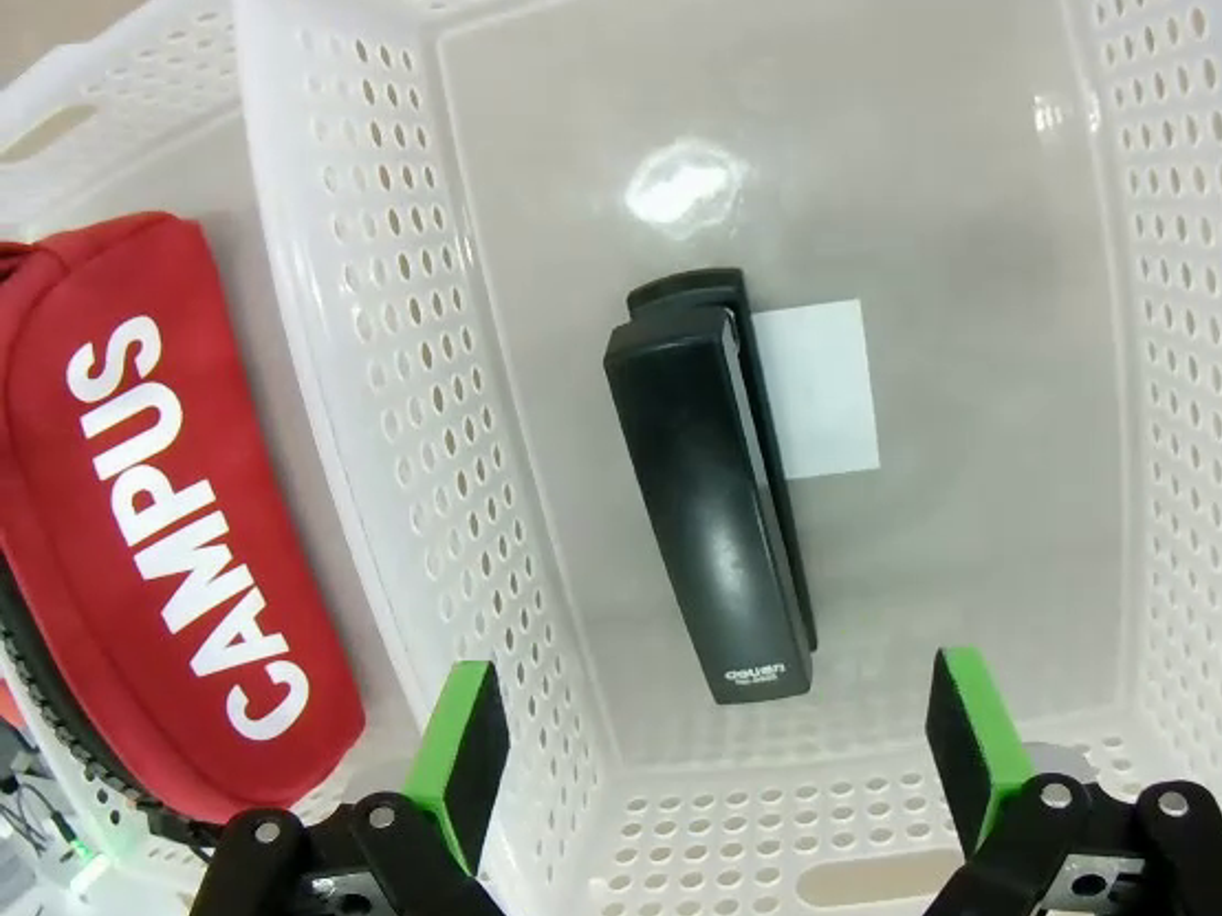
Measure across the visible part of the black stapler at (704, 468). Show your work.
Actual span ~ 12.0 cm
Edge pixels: (664, 279), (754, 701)
Span in the image = sqrt((754 - 664)**2 + (701 - 279)**2) = 431 px
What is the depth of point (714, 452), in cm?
18.2
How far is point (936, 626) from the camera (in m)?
0.245
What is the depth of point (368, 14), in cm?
17.7
